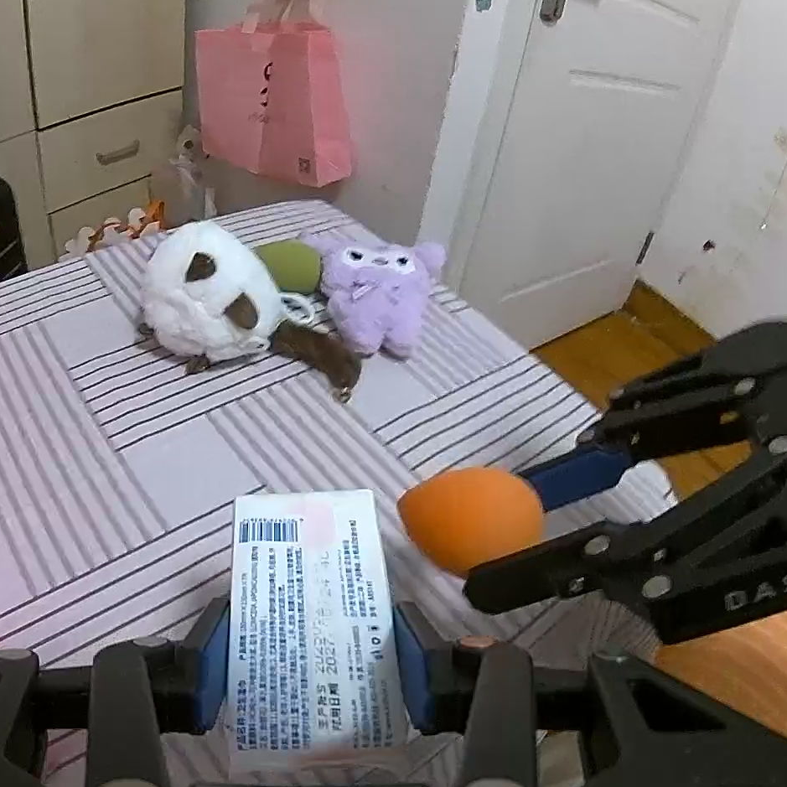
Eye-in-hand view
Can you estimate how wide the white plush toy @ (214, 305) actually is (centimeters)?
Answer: Roughly 8.5 cm.
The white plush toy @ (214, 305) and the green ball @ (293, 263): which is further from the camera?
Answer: The green ball.
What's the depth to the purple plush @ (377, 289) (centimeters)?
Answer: Roughly 37.8 cm.
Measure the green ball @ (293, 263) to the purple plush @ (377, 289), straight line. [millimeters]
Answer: Roughly 59 mm.
